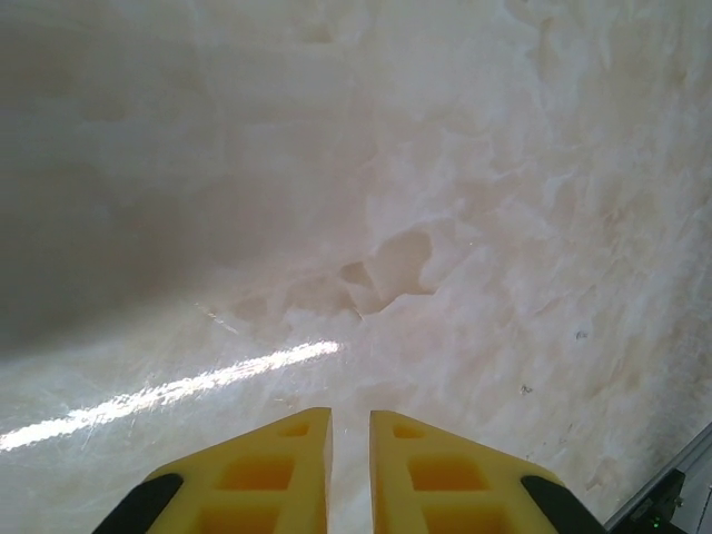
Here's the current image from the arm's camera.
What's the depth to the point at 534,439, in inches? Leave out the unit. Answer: 10.0
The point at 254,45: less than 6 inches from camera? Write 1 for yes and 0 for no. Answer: 1
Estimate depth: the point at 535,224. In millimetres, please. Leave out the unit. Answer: 196
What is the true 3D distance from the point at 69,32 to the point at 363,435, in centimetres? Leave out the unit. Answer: 14.9
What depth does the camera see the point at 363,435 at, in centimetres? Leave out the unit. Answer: 16.7
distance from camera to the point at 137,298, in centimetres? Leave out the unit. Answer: 10.6
